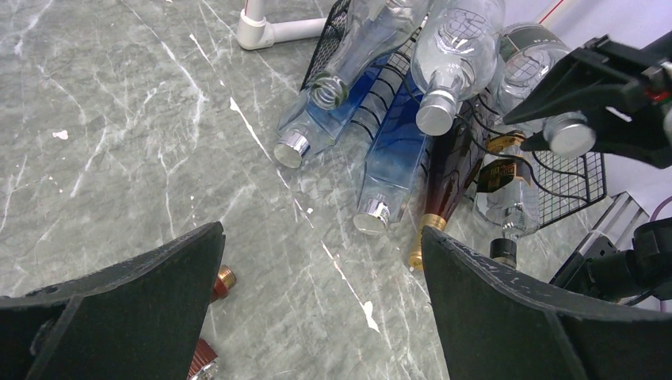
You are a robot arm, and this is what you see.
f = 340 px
### The spot at 31,229 or the spot at 525,161: which one is farther away from the camera?
the spot at 525,161

### I'd like the distance from the camera to the spot at 43,47. [mm]
about 366 mm

### What's the range from the camera to the spot at 53,218 in mm?
about 297 mm

